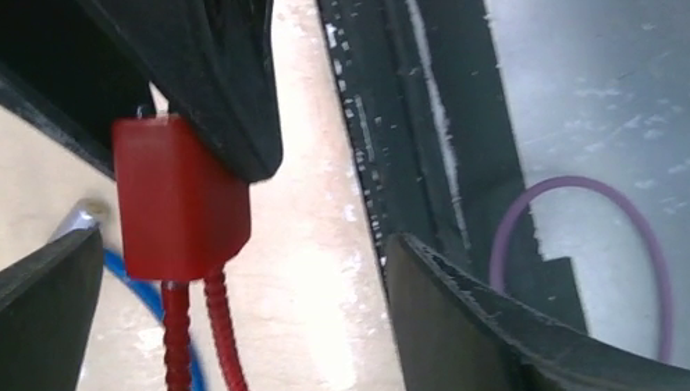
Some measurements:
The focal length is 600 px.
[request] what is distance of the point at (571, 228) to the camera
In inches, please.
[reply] 17.0
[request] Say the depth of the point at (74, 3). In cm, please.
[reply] 9.0
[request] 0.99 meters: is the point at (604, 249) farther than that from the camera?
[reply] No
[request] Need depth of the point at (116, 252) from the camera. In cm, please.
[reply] 44.6
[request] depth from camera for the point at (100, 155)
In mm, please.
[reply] 104
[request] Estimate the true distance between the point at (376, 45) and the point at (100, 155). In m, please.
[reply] 0.343
